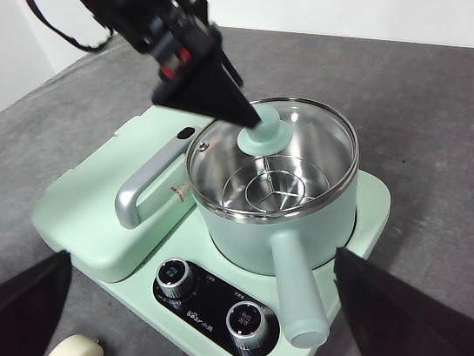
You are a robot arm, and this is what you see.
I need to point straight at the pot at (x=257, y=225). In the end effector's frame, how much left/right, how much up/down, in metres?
0.04 metres to the right / 0.09 metres down

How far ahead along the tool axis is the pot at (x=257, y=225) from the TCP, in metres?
0.17 metres

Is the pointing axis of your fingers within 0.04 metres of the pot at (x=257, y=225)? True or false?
false

